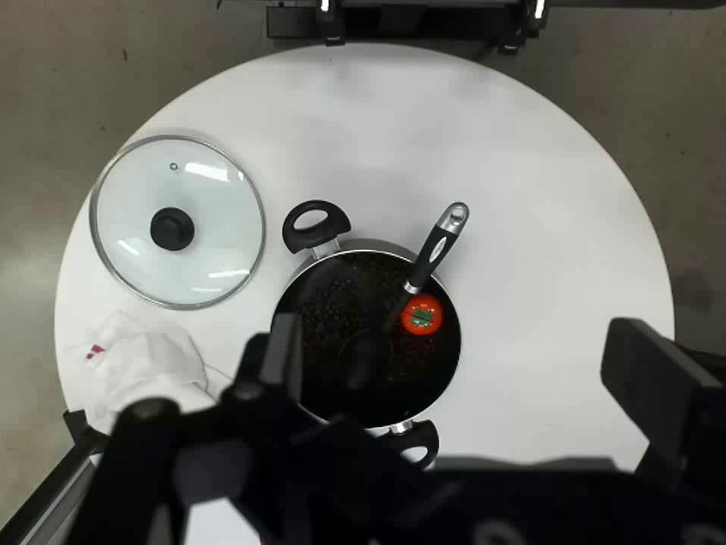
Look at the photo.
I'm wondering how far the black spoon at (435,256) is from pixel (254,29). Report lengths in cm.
Around 107.5 centimeters, point to point.
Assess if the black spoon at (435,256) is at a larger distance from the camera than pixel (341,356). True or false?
False
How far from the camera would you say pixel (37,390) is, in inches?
Somewhere near 67.9 inches.
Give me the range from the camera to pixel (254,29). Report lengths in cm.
Depth: 140.0 centimeters.
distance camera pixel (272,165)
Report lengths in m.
It's roughly 0.760 meters from the lens.
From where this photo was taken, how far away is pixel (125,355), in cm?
About 81.3 centimeters.
